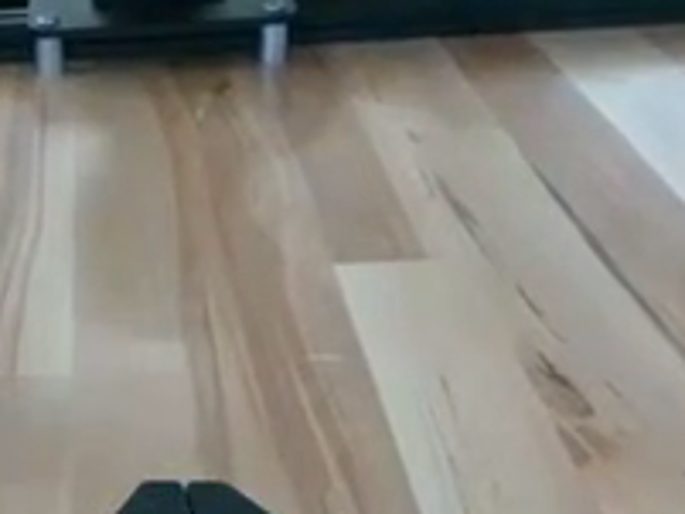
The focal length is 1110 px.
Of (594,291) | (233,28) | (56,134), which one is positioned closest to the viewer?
(594,291)

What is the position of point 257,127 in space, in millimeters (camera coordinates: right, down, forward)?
(-37, -55, 478)

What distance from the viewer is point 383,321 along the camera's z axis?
35.9 centimetres

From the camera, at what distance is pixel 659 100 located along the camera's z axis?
51.7 cm

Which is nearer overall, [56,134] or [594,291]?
[594,291]

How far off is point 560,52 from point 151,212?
0.785 feet

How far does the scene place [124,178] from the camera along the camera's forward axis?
1.420 ft

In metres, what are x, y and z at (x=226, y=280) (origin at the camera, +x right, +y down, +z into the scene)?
(-0.039, 0.008, 0.373)

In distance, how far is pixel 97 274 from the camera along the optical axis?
372 millimetres

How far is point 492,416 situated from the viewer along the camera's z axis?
0.322 m

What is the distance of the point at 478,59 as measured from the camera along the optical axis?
0.550m

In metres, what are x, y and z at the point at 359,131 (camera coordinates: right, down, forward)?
(0.005, -0.052, 0.479)

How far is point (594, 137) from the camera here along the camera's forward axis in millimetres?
484

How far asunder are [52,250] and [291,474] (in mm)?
140

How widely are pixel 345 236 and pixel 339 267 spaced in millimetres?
20

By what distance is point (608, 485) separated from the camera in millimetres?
301

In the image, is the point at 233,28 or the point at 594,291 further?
the point at 233,28

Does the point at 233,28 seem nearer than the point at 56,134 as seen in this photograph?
No

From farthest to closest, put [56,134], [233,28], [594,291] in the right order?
[233,28], [56,134], [594,291]

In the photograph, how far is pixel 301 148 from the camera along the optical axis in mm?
464

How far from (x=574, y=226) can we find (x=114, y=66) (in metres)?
0.232

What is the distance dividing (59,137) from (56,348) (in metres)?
0.153

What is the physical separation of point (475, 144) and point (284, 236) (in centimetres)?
11.0
